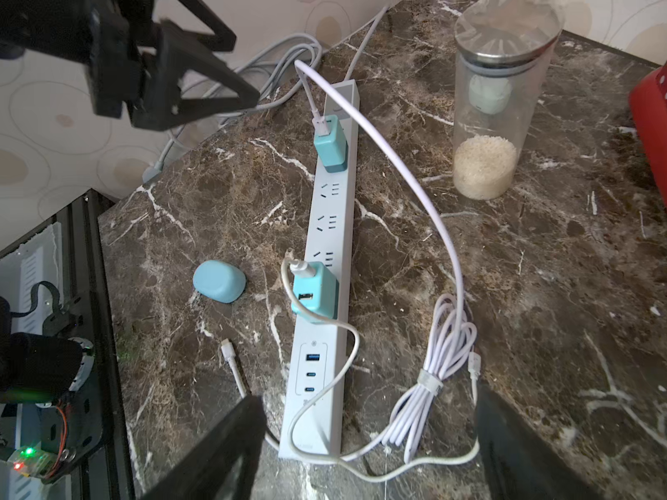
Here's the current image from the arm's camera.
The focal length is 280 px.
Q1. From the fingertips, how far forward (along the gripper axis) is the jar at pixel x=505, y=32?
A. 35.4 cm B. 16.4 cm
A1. B

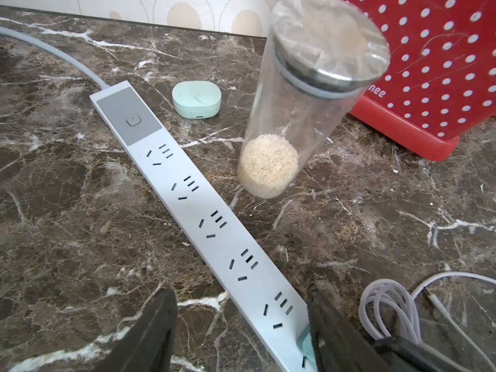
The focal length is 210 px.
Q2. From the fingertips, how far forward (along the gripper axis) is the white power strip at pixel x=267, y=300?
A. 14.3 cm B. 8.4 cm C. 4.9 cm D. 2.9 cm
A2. C

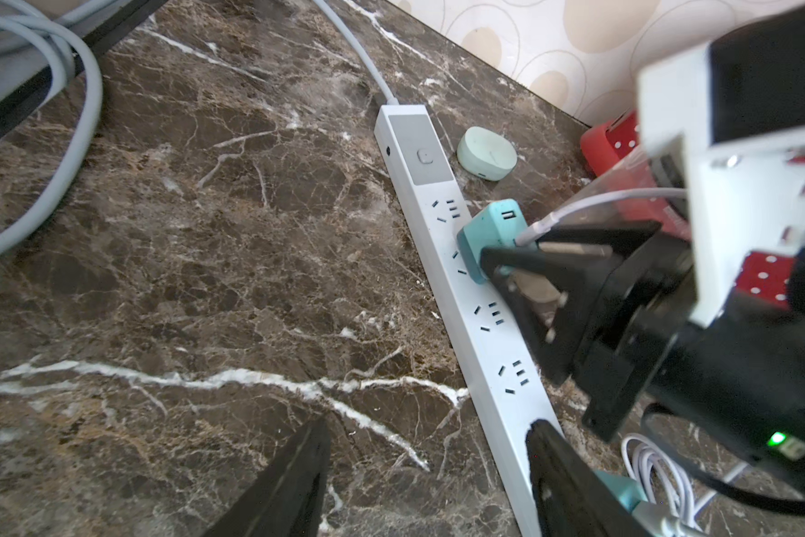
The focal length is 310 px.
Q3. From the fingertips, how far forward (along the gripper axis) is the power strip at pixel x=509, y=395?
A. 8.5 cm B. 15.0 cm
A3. A

